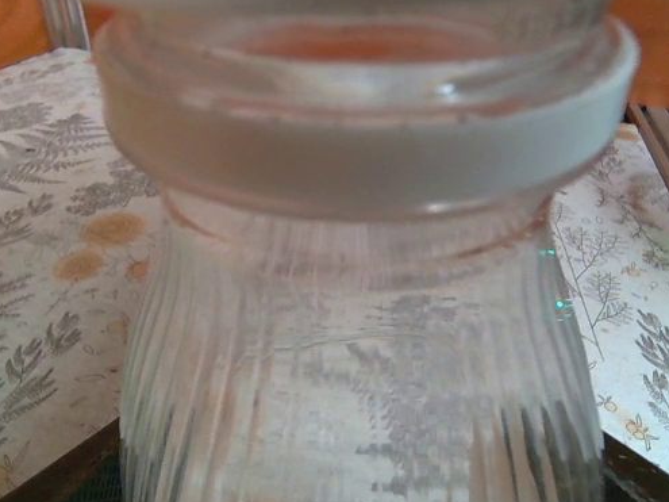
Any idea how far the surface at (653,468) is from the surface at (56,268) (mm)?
Approximately 323 millimeters.
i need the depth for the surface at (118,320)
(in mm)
Approximately 281 millimeters.
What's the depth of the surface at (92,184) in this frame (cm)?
Approximately 40 centimeters.
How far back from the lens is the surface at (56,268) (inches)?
Approximately 12 inches.
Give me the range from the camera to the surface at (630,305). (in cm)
Approximately 31 centimeters.
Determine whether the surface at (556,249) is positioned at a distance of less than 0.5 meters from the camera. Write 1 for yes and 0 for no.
1
